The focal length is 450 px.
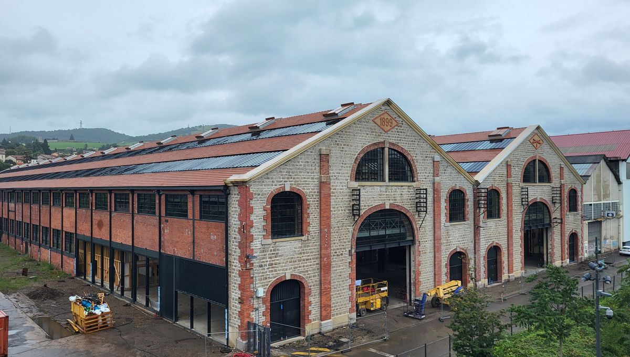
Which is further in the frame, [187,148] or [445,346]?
[187,148]

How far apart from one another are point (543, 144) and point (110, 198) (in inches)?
1389

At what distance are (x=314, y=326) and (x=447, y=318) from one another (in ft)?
27.8

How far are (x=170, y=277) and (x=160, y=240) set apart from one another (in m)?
2.26

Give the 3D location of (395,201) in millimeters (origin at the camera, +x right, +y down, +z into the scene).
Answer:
(4902, 1430, 27297)

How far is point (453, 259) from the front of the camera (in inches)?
1248

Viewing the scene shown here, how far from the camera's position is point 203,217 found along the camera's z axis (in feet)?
75.2

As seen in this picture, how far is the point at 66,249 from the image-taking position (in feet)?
129

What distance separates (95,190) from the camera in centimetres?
3291

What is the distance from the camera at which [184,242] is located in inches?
946

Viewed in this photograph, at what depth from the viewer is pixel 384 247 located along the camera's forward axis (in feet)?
88.7

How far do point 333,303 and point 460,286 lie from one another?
32.2 feet

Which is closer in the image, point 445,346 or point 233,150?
point 445,346

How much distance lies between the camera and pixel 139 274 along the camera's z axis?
3753 centimetres

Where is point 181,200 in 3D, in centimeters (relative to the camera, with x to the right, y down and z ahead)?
(-734, 120, 2450)

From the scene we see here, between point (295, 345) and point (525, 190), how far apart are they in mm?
24983

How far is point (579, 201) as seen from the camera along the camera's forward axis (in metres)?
42.7

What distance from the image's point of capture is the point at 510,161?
3550 centimetres

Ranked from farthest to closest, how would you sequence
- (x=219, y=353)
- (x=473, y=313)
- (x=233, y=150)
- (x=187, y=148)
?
1. (x=187, y=148)
2. (x=233, y=150)
3. (x=219, y=353)
4. (x=473, y=313)

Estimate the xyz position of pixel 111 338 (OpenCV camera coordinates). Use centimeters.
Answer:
(-1052, 824, 2298)

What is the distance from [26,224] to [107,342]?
113 feet

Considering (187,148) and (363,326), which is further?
(187,148)

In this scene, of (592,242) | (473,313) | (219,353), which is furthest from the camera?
(592,242)
